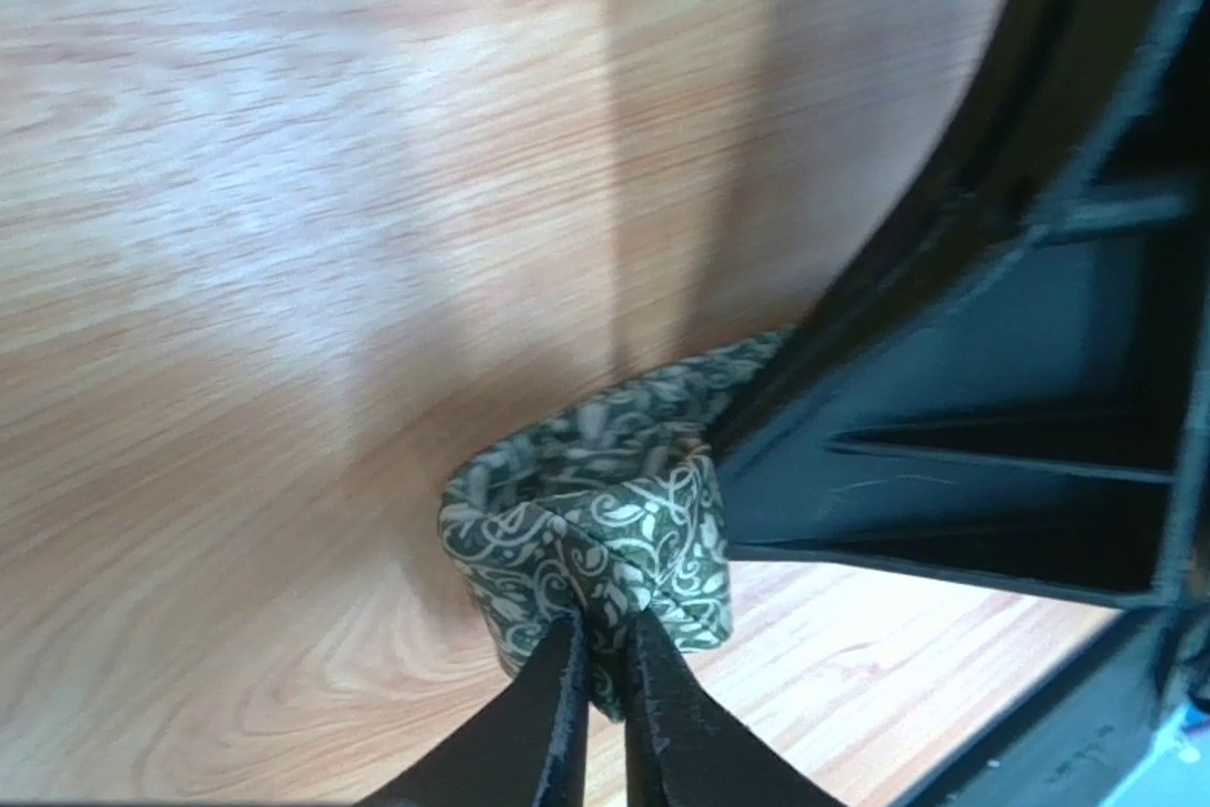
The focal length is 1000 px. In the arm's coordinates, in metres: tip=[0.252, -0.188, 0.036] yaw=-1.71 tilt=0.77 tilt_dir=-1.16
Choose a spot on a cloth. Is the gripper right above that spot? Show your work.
Cloth: at (580, 504)
Spot straight below the gripper: (495, 547)
Gap right in the picture ≈ -0.003 m
Gap up in the picture ≈ 0.021 m
Picture right, in the arm's axes = (cos(yaw), sin(yaw)) = (cos(-1.71), sin(-1.71)) = (-0.139, -0.990)
Picture up, in the arm's axes = (-sin(yaw), cos(yaw)) = (0.990, -0.139)
Move = gap right × picture right + gap up × picture up = -0.003 × (-0.139, -0.990) + 0.021 × (0.990, -0.139) = (0.021, 0.000) m
Target = tip + move = (0.252, -0.188) + (0.021, 0.000) = (0.273, -0.188) m
Length of the move = √(0.021² + 0.000²) = 0.021 m
Lined up (within 0.02 m)? 0.021 ≥ 0.02, so no
